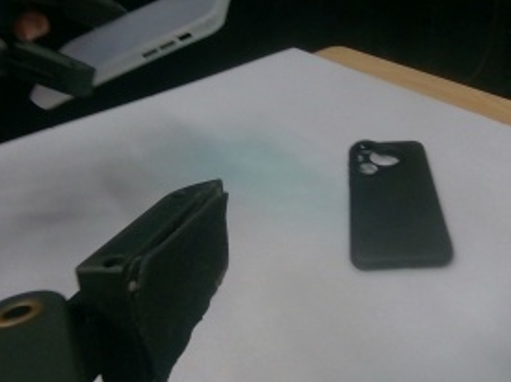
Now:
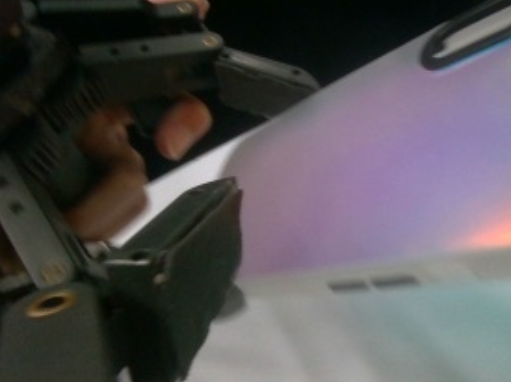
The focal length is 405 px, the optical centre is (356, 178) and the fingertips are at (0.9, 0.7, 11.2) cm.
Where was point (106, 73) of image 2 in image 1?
out of view
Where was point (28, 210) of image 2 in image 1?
out of view
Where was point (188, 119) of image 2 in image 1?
[35, 21]
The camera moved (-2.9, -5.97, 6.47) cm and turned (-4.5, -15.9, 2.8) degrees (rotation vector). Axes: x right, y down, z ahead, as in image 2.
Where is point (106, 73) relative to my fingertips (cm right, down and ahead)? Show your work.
In image 1: out of view, so can't triangulate
Estimated depth: about 13.1 cm
Right of the camera = (x - centre x) * depth / focal length = (106 - 356) * 13.1 / 405 = -8.1 cm
Down from the camera = (y - centre y) * depth / focal length = (73 - 178) * 13.1 / 405 = -3.4 cm
Offset = (right, down, depth) - fingertips = (-8.1, -3.4, 13.1) - (0.9, 0.7, 11.2) = (-9.0, -4.1, 1.9) cm
Between the fingers? no
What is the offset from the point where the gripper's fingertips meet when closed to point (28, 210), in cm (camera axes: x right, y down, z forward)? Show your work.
In image 1: out of view, so can't triangulate
Estimated depth: about 9.0 cm
Right of the camera = (x - centre x) * depth / focal length = (28 - 356) * 9.0 / 405 = -7.3 cm
Down from the camera = (y - centre y) * depth / focal length = (210 - 178) * 9.0 / 405 = 0.7 cm
Offset = (right, down, depth) - fingertips = (-7.3, 0.7, 9.0) - (0.9, 0.7, 11.2) = (-8.2, 0.0, -2.2) cm
Between the fingers? no
